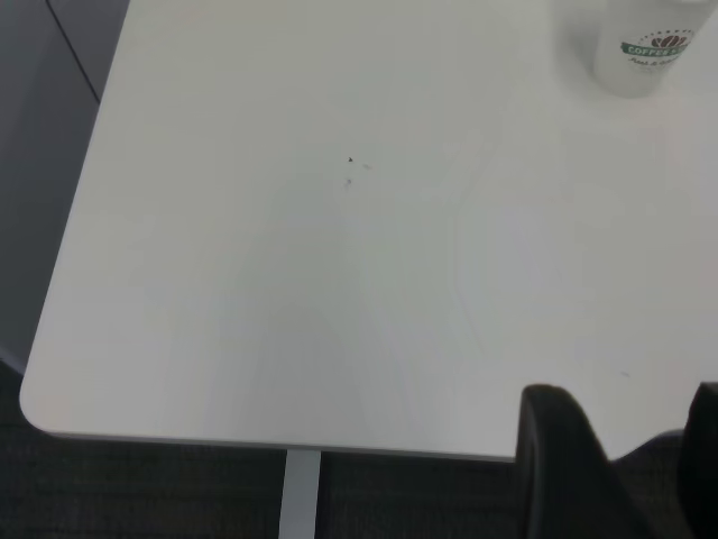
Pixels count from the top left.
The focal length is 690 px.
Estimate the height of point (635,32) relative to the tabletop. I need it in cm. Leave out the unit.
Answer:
7.2
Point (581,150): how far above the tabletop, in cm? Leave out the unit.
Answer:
0.0
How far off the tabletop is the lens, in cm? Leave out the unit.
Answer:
46.9
